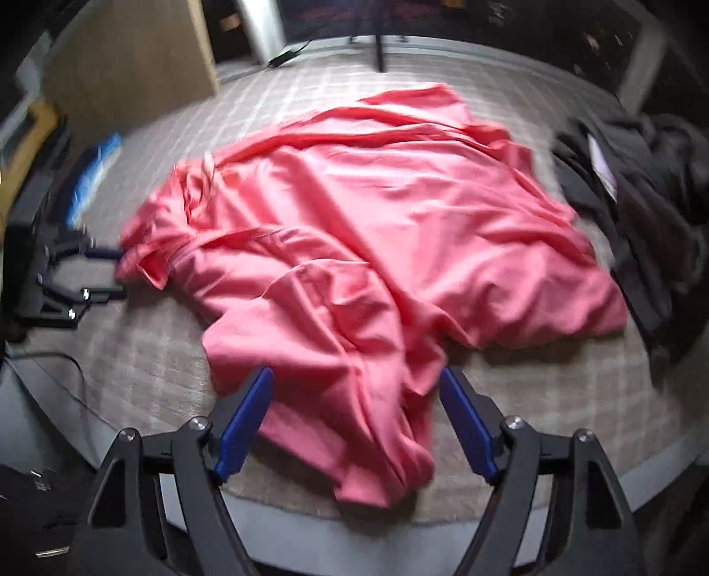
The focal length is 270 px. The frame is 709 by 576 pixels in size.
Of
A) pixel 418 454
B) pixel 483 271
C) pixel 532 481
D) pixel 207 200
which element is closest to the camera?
pixel 532 481

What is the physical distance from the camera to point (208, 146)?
28.5cm

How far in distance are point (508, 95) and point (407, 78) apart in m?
0.168

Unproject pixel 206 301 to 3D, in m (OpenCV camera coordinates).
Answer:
(-0.121, 0.004, 0.201)

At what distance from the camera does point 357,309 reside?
162 mm

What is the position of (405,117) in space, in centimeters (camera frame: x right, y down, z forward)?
(5.7, -20.1, 25.5)

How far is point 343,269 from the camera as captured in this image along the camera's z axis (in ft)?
0.564

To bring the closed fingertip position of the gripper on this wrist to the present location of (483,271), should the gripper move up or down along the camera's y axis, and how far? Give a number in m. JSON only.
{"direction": "up", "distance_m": 0.054}

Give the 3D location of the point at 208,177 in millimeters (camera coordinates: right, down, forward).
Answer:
(-165, -135, 256)

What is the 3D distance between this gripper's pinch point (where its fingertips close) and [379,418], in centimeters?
3.2

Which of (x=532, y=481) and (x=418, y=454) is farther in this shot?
(x=418, y=454)

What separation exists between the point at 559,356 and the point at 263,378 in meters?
0.219

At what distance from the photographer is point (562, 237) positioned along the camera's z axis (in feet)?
0.597

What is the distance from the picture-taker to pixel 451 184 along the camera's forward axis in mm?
213

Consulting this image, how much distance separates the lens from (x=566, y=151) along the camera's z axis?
0.207 metres

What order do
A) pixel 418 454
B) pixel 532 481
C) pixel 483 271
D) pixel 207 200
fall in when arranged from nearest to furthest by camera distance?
pixel 532 481, pixel 418 454, pixel 483 271, pixel 207 200

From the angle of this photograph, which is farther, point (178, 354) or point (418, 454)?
point (178, 354)

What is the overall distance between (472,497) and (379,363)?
13.2cm

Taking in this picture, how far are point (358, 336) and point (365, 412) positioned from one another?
0.045m

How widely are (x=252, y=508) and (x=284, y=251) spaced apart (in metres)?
0.207

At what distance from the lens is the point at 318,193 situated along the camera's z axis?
0.730 feet

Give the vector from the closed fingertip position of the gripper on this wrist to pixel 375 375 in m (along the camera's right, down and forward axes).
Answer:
(0.010, 0.008, 0.021)

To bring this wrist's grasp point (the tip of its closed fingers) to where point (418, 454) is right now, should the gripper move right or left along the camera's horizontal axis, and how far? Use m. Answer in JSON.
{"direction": "right", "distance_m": 0.034}

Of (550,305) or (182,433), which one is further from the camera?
(550,305)

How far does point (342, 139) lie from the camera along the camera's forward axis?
25.3cm

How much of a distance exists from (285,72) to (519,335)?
1.712ft

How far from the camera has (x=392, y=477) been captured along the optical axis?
0.431 ft
